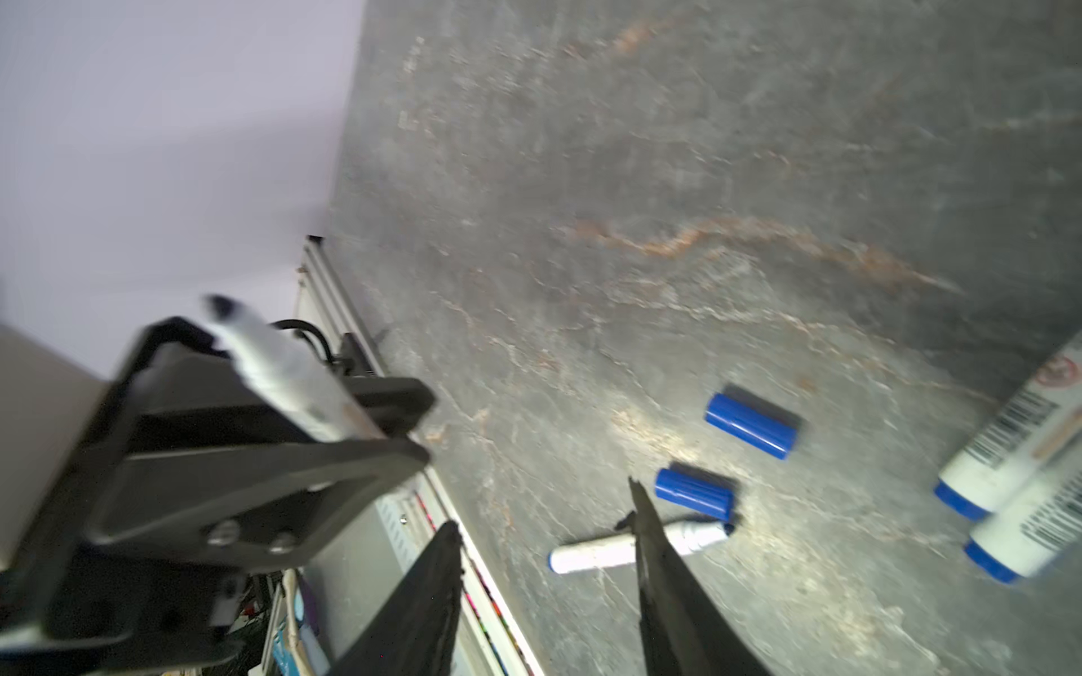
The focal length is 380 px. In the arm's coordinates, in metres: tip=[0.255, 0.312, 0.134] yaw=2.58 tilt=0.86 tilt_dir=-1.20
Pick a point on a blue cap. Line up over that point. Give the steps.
Blue cap: pixel (708, 498)
Where the gripper would land: (715, 437)
Gap right in the picture: about 0.000 m
Gap up in the picture: about -0.025 m
Picture right, in the arm's axes = (cos(yaw), sin(yaw)) = (cos(2.58), sin(2.58)) = (-0.846, 0.533)
Picture up, in the arm's axes = (-sin(yaw), cos(yaw)) = (-0.533, -0.846)
Move = gap right * picture right + gap up * picture up = 0.000 * (-0.846, 0.533) + (-0.025) * (-0.533, -0.846) = (0.013, 0.021) m
Goal = tip + move = (0.255, 0.312) + (0.013, 0.021) = (0.268, 0.333) m
Length of the move = sqrt(0.013^2 + 0.021^2) = 0.025 m
Lined up to begin with (within 0.02 m)? 0.025 >= 0.02, so no
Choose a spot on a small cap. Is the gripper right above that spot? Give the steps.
Small cap: pixel (975, 512)
Where the gripper would land: (715, 437)
Gap right in the picture: about 0.083 m
Gap up in the picture: about -0.004 m
Picture right, in the arm's axes = (cos(yaw), sin(yaw)) = (cos(2.58), sin(2.58)) = (-0.846, 0.533)
Picture up, in the arm's axes = (-sin(yaw), cos(yaw)) = (-0.533, -0.846)
Move = gap right * picture right + gap up * picture up = 0.083 * (-0.846, 0.533) + (-0.004) * (-0.533, -0.846) = (-0.068, 0.048) m
Goal = tip + move = (0.255, 0.312) + (-0.068, 0.048) = (0.187, 0.360) m
Length of the move = sqrt((-0.068)^2 + 0.048^2) = 0.083 m
Lined up (within 0.02 m)? 0.083 >= 0.02, so no
